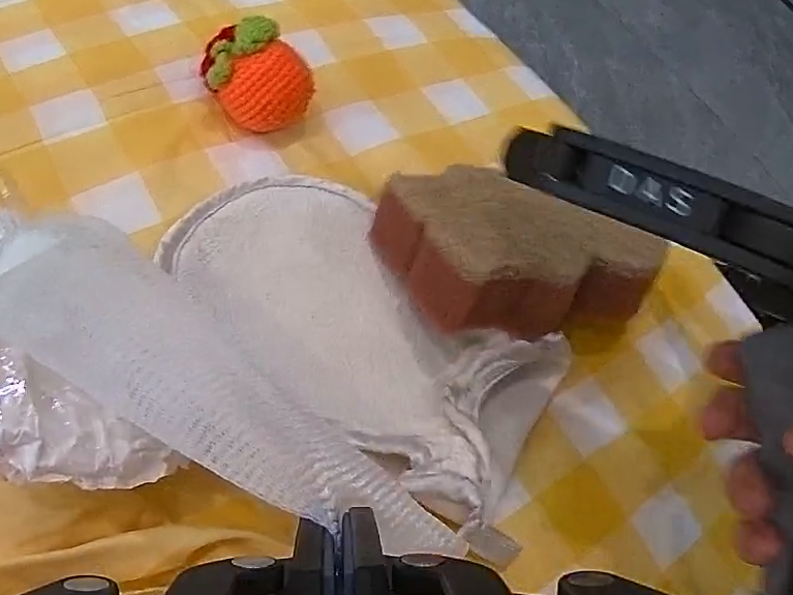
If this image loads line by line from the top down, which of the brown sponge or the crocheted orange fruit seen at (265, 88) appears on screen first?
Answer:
The crocheted orange fruit
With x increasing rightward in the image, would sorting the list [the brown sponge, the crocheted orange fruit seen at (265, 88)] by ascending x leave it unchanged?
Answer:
No
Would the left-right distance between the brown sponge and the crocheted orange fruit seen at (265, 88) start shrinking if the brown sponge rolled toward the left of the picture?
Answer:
Yes
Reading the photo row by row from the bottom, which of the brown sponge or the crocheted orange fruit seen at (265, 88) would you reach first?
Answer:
The brown sponge
